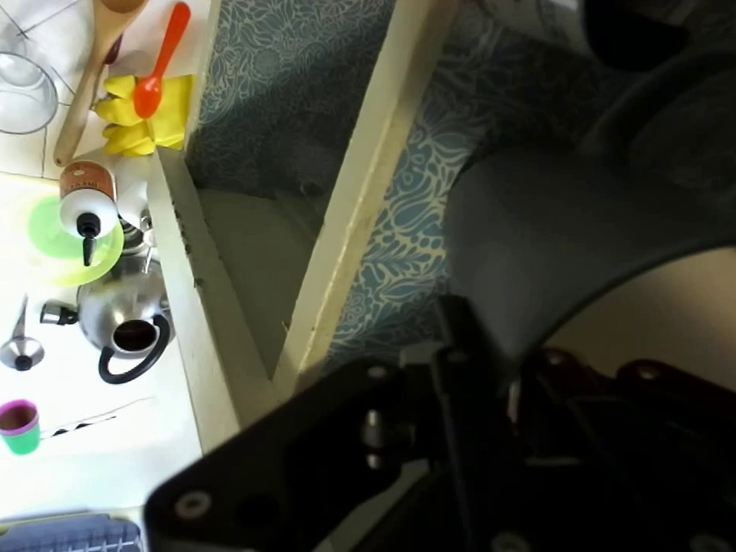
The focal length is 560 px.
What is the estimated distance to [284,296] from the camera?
34.7 cm

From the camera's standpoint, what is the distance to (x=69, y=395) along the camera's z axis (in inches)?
45.54

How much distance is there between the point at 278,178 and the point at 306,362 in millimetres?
309

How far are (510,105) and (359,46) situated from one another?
0.31 m

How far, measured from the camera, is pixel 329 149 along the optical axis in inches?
19.17

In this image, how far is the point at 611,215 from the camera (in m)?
0.14

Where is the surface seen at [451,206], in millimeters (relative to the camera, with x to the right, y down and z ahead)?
(30, -25, 204)

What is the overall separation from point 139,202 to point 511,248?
2.131 feet

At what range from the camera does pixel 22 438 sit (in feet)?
3.63

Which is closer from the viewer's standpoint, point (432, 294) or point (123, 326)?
point (432, 294)

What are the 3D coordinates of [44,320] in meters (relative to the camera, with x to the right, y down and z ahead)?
(-0.596, 0.081, 1.037)

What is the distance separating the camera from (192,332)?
1.003ft

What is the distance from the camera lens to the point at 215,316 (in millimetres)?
289

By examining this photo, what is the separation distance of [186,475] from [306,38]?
1.423 feet

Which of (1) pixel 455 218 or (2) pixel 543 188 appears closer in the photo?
(2) pixel 543 188

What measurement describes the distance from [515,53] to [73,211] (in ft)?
2.13

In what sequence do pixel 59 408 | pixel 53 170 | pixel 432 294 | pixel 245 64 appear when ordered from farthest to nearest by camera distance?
pixel 59 408 > pixel 53 170 > pixel 245 64 > pixel 432 294

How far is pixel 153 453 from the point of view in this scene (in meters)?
1.33

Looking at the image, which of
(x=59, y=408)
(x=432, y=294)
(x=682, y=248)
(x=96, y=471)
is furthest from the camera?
(x=96, y=471)

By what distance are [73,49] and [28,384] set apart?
0.70m

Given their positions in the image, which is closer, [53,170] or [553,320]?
[553,320]

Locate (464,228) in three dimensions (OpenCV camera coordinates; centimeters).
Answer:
(3.1, -1.5, 18.2)

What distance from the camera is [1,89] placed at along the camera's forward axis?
0.62 metres
